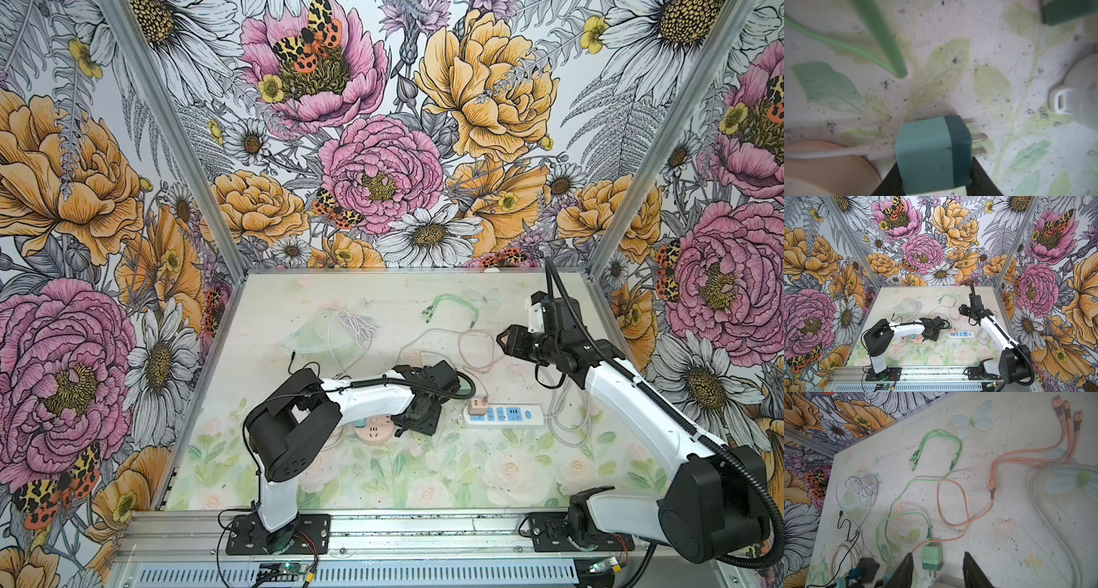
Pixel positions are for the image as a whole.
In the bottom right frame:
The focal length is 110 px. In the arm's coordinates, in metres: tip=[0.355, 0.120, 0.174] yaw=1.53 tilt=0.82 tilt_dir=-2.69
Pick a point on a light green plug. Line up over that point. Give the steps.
Light green plug: pixel (931, 556)
Where the gripper would land: (970, 537)
Error right in the picture ~ -0.082 m
Error up in the picture ~ -0.038 m
Picture right, in the arm's axes = (cos(yaw), sin(yaw)) = (cos(1.53), sin(1.53)) = (0.041, 0.999)
Picture up, in the arm's axes = (-sin(yaw), cos(yaw)) = (-0.999, 0.041)
Move = error right * picture right + error up * picture up = -0.082 * (0.041, 0.999) + (-0.038) * (-0.999, 0.041) = (0.035, -0.083) m
Goal = tip + move = (0.355, 0.120) + (0.035, -0.083) = (0.390, 0.037) m
Distance to move = sqrt(0.035**2 + (-0.083)**2) = 0.090 m
Lined up to begin with (within 0.02 m)? 0.090 >= 0.02, so no
